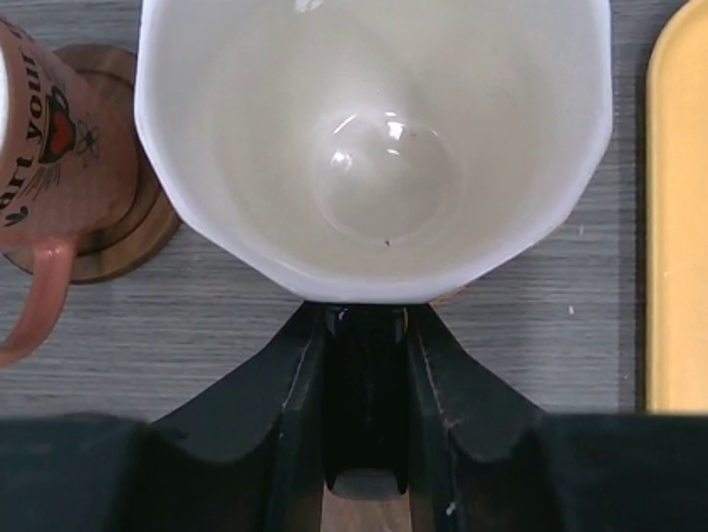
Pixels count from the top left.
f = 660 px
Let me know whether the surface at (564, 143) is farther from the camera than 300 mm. no
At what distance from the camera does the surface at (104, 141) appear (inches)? 7.9 in
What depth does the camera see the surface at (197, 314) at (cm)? 24.2 cm
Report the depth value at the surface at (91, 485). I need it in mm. 33 mm
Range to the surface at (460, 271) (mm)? 110 mm
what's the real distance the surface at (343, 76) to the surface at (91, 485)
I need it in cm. 12.3 cm
